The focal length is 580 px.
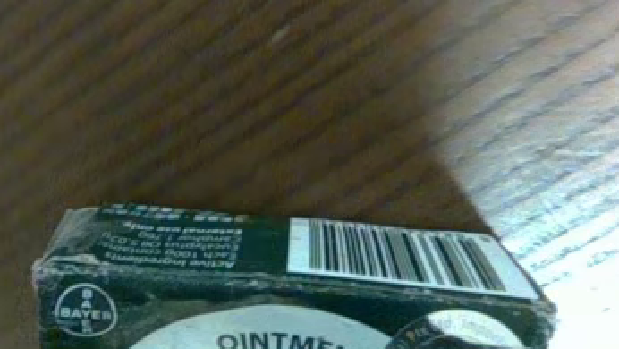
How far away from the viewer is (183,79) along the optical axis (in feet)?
0.278

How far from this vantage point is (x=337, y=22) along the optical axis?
0.082 meters

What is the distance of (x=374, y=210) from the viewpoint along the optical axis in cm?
8.9

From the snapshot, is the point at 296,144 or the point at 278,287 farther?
the point at 296,144

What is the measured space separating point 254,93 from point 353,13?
0.018 m

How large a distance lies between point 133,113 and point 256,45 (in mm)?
21

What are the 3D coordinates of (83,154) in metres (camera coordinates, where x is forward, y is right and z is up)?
(0.088, -0.035, 0.003)

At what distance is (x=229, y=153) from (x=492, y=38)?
4.0cm

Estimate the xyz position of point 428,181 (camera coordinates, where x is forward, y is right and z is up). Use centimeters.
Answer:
(8.8, 1.8, -0.1)

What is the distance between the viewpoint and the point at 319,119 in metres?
0.086

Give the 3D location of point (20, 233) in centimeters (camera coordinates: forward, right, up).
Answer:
(9.1, -4.7, -1.0)

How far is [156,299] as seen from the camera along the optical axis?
0.067 m

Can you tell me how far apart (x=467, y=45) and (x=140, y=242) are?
5.2 centimetres

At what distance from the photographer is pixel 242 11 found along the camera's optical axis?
0.082m

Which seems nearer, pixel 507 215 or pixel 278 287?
pixel 278 287

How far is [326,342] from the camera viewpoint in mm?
68

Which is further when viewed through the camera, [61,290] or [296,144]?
[296,144]

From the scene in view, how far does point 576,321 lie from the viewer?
9.4 cm

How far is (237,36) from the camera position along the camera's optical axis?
0.272ft
